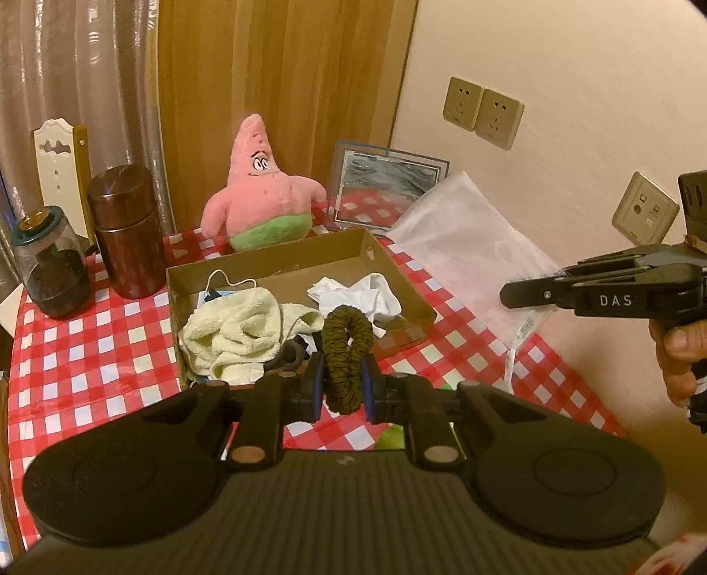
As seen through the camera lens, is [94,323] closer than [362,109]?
Yes

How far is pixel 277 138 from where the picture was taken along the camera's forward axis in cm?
59.3

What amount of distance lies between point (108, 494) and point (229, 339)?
1.097ft

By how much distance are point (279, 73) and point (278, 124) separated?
103mm

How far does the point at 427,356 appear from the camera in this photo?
46.4 cm

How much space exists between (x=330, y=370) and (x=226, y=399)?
50mm

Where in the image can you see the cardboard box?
[398,283]

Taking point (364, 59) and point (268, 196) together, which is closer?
point (268, 196)

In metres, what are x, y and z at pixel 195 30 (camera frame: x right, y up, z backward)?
(-0.239, 0.398, -0.373)

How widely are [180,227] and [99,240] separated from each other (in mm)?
217

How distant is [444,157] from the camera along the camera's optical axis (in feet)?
2.034

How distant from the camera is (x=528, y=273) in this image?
215 mm

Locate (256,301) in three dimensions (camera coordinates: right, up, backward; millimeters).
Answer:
(-104, -25, -378)

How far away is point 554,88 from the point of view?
366mm

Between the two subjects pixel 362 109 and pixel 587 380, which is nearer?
pixel 587 380

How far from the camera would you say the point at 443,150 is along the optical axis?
24.17 inches

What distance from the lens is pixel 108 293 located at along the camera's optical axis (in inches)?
18.10

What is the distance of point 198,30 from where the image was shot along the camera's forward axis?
1.234 feet
